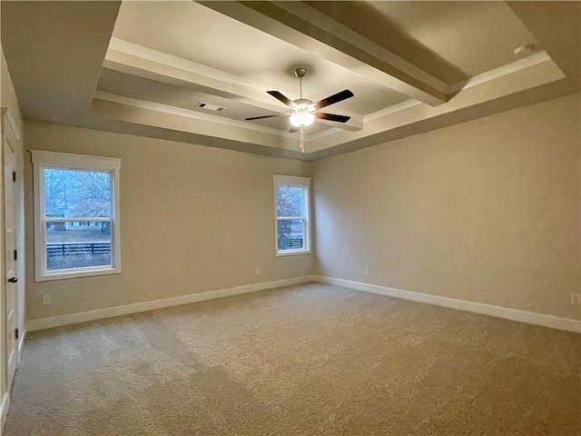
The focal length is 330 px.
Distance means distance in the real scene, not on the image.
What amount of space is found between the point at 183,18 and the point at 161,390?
2.93 metres

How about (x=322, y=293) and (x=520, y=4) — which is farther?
(x=322, y=293)

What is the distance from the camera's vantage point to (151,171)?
498 centimetres

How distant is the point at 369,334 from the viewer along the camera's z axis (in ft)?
12.0

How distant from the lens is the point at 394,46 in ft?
10.3

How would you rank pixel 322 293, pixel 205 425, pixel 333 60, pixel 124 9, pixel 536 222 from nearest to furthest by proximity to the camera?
pixel 205 425 → pixel 124 9 → pixel 333 60 → pixel 536 222 → pixel 322 293

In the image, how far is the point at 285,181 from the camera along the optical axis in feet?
21.4

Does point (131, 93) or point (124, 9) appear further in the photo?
point (131, 93)

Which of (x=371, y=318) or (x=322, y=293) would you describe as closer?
(x=371, y=318)

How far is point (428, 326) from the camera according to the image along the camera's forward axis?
3885mm

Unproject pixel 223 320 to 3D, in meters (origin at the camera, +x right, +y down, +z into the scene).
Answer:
(-0.87, 1.33, 4.29)

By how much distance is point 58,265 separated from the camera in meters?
4.33

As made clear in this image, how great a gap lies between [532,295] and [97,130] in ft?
19.7

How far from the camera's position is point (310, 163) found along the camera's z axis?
22.9ft

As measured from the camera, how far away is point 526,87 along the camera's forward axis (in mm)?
3494

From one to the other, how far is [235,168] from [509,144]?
4121mm

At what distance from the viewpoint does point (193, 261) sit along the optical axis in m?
5.34

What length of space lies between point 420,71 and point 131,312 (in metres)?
4.88

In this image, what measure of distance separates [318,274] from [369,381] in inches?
169

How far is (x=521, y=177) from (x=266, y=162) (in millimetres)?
4038

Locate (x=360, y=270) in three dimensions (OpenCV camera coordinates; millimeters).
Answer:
(1284, 953, 5996)

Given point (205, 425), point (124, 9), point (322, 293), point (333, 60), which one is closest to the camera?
point (205, 425)

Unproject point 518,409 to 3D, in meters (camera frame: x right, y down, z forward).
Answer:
(1.52, 1.27, 2.19)
